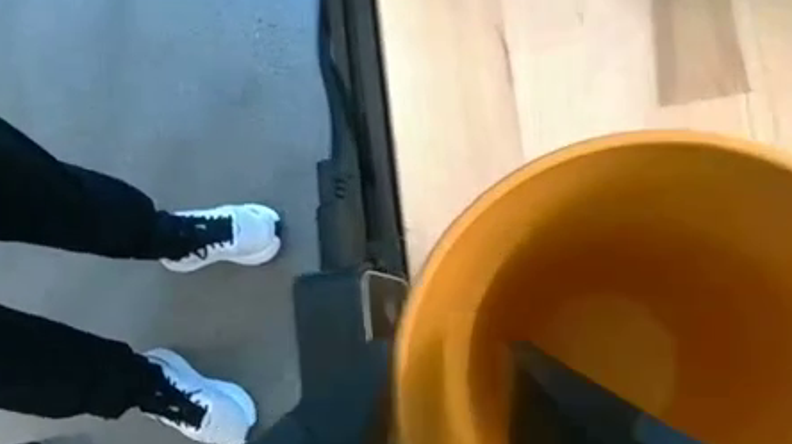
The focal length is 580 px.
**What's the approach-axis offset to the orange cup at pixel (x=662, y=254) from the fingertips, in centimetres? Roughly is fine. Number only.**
3

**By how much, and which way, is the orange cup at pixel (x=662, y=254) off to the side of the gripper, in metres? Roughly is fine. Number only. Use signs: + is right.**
0.05

